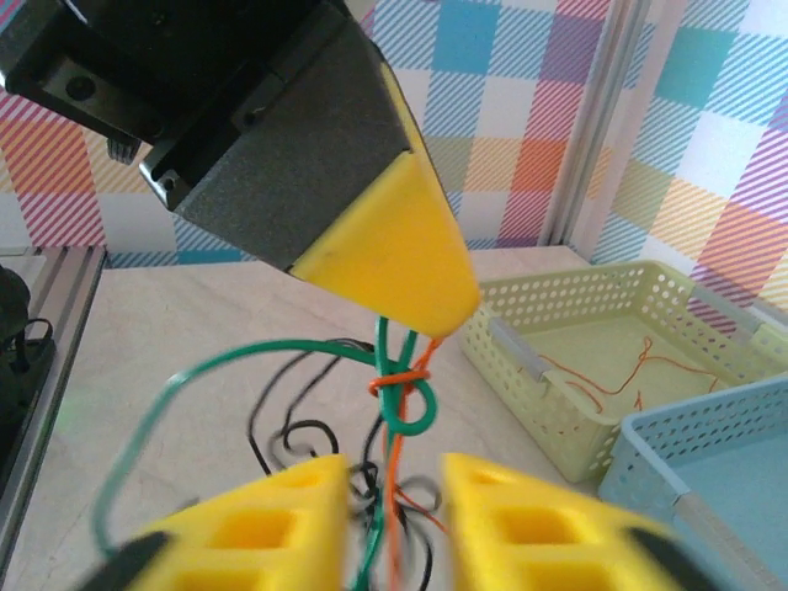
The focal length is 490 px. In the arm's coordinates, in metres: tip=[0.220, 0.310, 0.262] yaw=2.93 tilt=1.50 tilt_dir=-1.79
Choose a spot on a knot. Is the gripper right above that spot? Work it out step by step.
Knot: pixel (406, 378)
Going straight down, the gripper lands: below the image
Error right in the image ≈ 0.003 m
Error up in the image ≈ 0.028 m
Image right, in the arm's axes = (cos(yaw), sin(yaw)) = (cos(2.93), sin(2.93)) = (-0.978, 0.210)
Image up, in the arm's axes = (-sin(yaw), cos(yaw)) = (-0.210, -0.978)
Move = error right × image right + error up × image up = 0.003 × (-0.978, 0.210) + 0.028 × (-0.210, -0.978) = (-0.009, -0.027) m
Target = tip + move = (0.220, 0.310) + (-0.009, -0.027) = (0.211, 0.283) m
Distance to move = √((-0.009)² + (-0.027)²) = 0.028 m
Lined up (within 0.02 m)? 0.028 ≥ 0.02, so no
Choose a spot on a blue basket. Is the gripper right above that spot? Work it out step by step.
Blue basket: pixel (698, 464)
Going straight down, the gripper lands: below the image
Error right in the image ≈ 0.306 m
Error up in the image ≈ 0.232 m
Image right, in the arm's axes = (cos(yaw), sin(yaw)) = (cos(2.93), sin(2.93)) = (-0.978, 0.210)
Image up, in the arm's axes = (-sin(yaw), cos(yaw)) = (-0.210, -0.978)
Move = error right × image right + error up × image up = 0.306 × (-0.978, 0.210) + 0.232 × (-0.210, -0.978) = (-0.348, -0.163) m
Target = tip + move = (0.220, 0.310) + (-0.348, -0.163) = (-0.128, 0.147) m
Distance to move = √((-0.348)² + (-0.163)²) = 0.384 m
Lined up (within 0.02 m)? 0.384 ≥ 0.02, so no
